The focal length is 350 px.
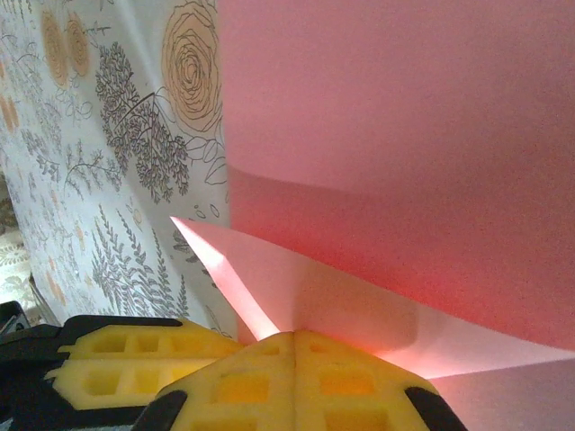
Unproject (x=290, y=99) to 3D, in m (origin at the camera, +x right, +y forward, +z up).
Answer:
(0.001, 0.087, 0.029)

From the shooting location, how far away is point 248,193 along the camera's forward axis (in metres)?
0.108

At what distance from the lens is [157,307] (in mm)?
190

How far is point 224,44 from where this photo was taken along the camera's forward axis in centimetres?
9.9

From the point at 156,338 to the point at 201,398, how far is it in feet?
0.233

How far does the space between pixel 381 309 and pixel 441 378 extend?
2.1cm

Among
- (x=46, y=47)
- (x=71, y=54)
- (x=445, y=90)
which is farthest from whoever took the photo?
(x=46, y=47)

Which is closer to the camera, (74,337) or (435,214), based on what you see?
(435,214)

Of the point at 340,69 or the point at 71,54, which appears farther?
the point at 71,54

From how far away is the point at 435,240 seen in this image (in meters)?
0.070

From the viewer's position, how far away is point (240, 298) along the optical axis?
0.107m

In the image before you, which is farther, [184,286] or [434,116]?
[184,286]

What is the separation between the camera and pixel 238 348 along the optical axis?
12.7 centimetres

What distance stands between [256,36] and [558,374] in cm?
9.7

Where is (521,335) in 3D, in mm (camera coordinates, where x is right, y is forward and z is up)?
(42, 63, -22)

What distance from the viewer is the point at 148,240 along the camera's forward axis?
17.4 cm

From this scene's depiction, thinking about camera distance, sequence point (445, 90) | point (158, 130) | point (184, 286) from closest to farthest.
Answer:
point (445, 90) → point (158, 130) → point (184, 286)

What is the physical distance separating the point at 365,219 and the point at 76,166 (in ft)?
0.724

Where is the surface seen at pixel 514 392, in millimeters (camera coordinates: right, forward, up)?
(44, 66, -34)

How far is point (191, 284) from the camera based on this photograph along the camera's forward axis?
0.502 ft

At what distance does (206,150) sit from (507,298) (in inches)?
3.73

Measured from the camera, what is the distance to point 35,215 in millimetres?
388

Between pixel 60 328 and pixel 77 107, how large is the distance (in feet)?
0.442
